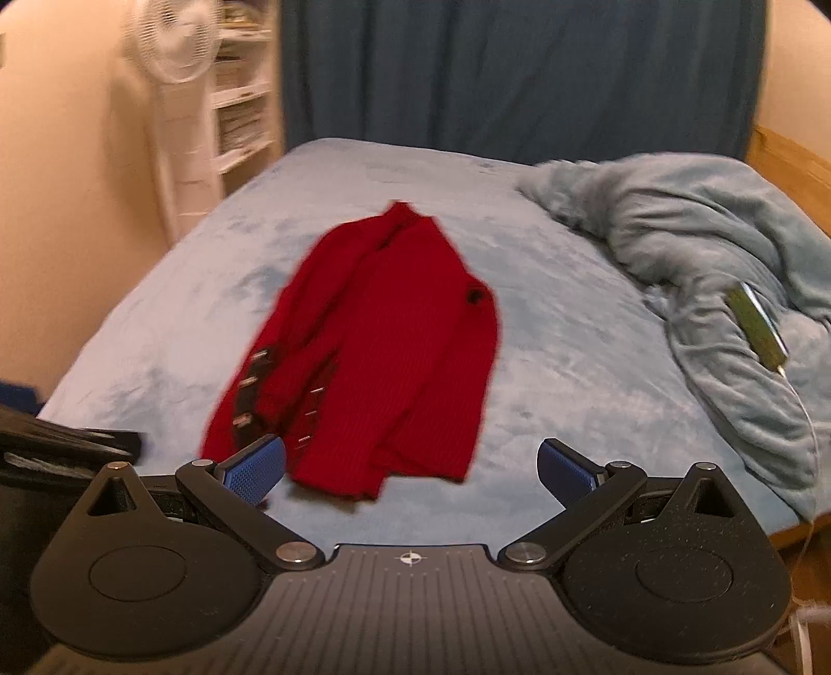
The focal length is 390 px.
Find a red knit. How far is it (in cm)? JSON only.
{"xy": [382, 320], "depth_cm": 53.3}
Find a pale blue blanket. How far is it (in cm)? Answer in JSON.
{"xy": [587, 371], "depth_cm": 54.5}
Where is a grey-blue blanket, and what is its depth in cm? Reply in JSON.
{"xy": [696, 226], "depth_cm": 60.1}
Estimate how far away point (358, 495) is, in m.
0.351
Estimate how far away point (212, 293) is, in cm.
59.2
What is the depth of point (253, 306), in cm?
57.8
